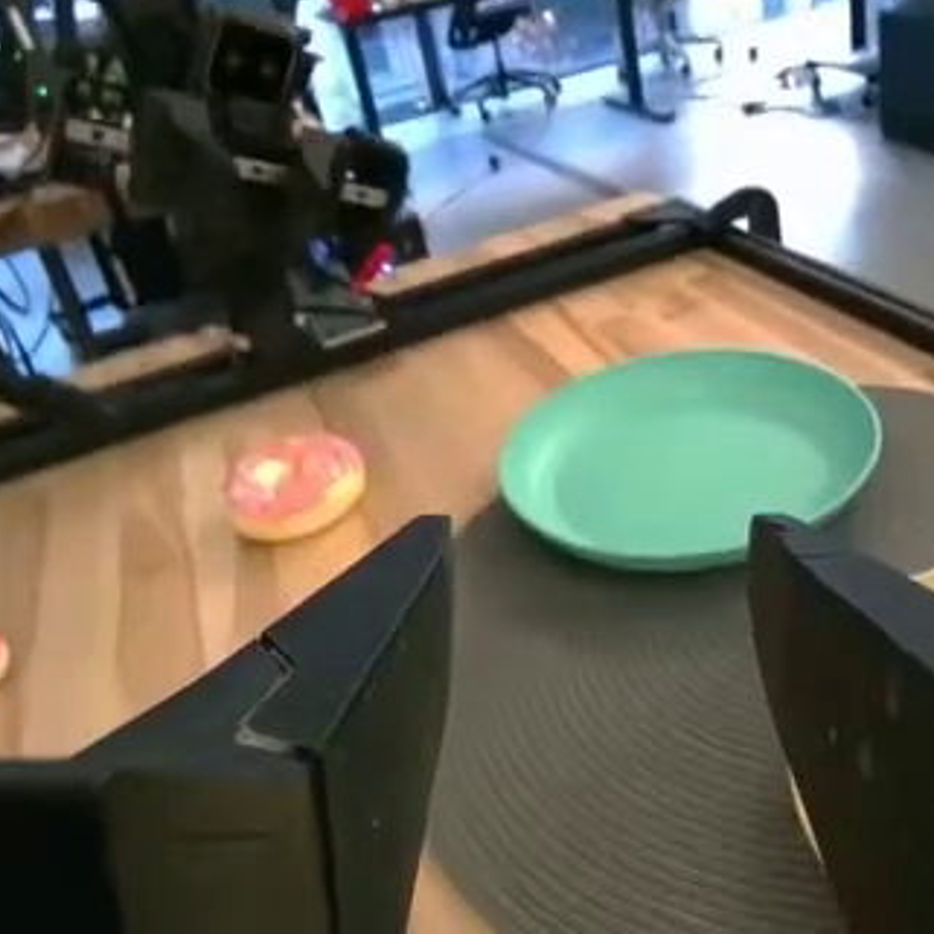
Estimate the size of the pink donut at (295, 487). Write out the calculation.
Physical size ≈ 8.0 cm
Edge pixels: (225, 500), (365, 474)
Apparent size = √((365 − 225)² + (500 − 474)²) = 142 px
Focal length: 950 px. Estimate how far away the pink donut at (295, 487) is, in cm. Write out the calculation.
Depth = focal length × physical size ÷ apparent size = 950 × 8.0 ÷ 142 = 53.5 cm
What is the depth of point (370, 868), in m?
0.07
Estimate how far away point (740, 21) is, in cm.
466.6
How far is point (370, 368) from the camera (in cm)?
72.2
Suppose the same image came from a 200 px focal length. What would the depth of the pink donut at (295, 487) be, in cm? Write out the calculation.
Depth = focal length × physical size ÷ apparent size = 200 × 8.0 ÷ 142 = 11.3 cm
